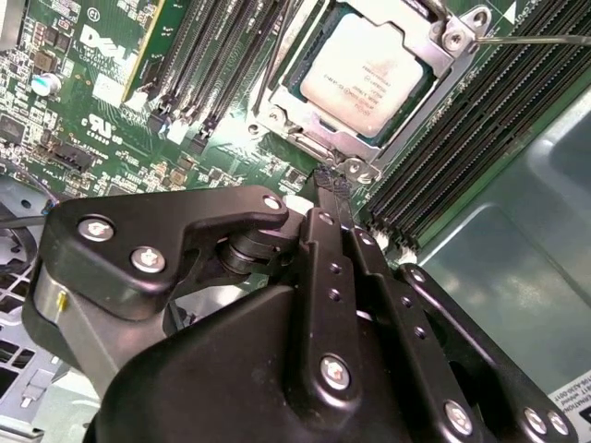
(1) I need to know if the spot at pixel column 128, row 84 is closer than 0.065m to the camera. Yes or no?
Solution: no
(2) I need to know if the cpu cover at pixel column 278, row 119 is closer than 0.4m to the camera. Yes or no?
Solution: yes
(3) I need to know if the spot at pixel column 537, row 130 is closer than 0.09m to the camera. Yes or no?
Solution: no
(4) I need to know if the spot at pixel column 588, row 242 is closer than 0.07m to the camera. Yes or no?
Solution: no
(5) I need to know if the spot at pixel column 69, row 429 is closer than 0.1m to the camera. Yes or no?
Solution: no
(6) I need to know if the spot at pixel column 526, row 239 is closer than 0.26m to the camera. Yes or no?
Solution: yes
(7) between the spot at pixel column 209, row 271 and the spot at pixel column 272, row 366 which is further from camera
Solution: the spot at pixel column 209, row 271
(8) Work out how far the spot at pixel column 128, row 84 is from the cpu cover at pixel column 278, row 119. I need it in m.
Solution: approx. 0.065m
